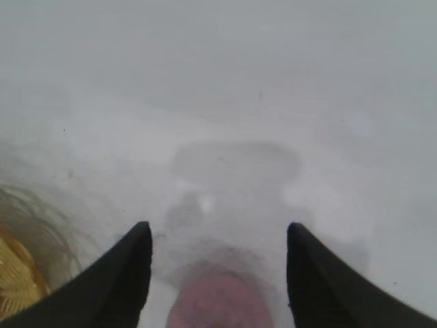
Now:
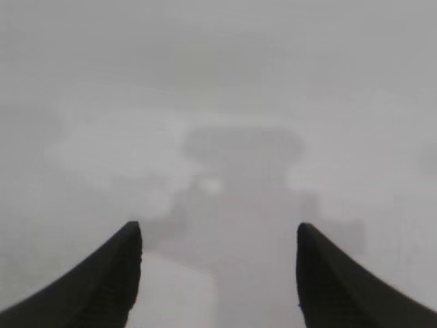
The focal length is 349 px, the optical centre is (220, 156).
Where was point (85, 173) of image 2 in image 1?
[235, 138]
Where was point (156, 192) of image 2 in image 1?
[314, 171]
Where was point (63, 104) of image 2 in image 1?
[221, 59]
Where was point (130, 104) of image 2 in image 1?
[296, 69]
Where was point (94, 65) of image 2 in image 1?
[261, 21]
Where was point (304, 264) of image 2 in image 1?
on the gripper
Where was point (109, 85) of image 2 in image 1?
[276, 45]
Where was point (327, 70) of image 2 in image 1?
out of view
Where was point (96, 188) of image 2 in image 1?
[246, 156]
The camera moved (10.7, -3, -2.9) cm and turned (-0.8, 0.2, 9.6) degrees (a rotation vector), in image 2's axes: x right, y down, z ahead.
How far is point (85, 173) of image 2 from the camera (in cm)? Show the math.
Same point in image 1: (235, 138)
Lens distortion: small
Corrected for the turn = (235, 138) rotated by (0.8, -0.2, -9.6) degrees = (230, 131)
Disparity in x = 230 - 85 = 145 px
Pixels from centre = 230 - 220 = 10 px
Depth = (focal length × move right - pixels from centre × move ahead) / disparity = (349 × 10.7 - 10 × (-2.9)) / 145 = (3734.3 - (-29)) / 145 = 3763.3 / 145 = 26.0 cm
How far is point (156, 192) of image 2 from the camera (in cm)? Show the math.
Same point in image 1: (314, 171)
Lens distortion: small
Corrected for the turn = (314, 171) rotated by (0.8, -0.2, -9.6) degrees = (313, 150)
Disparity in x = 313 - 156 = 157 px
Pixels from centre = 313 - 220 = 93 px
Depth = (focal length × move right - pixels from centre × move ahead) / disparity = (349 × 10.7 - 93 × (-2.9)) / 157 = (3734.3 - (-269.7)) / 157 = 4004 / 157 = 25.5 cm
